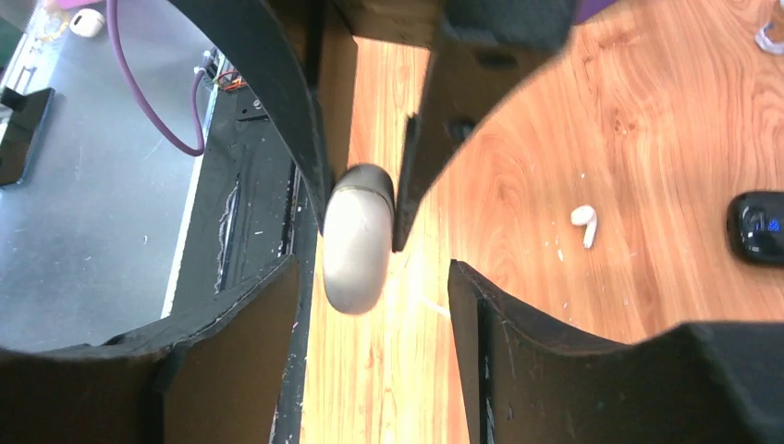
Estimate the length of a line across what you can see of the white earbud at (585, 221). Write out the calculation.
Physical size ≈ 2.6 cm
Edge pixels: (578, 207), (594, 237)
Size in the image = √((594 − 578)² + (237 − 207)²) = 34 px
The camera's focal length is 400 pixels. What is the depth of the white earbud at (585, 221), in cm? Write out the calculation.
Distance = focal length × physical size ÷ size in the image = 400 × 2.6 ÷ 34 = 30.6 cm
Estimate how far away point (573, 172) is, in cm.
32.7
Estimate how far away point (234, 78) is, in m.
0.491
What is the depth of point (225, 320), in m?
0.086
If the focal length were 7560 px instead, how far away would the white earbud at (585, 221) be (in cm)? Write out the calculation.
Distance = focal length × physical size ÷ size in the image = 7560 × 2.6 ÷ 34 = 578.1 cm
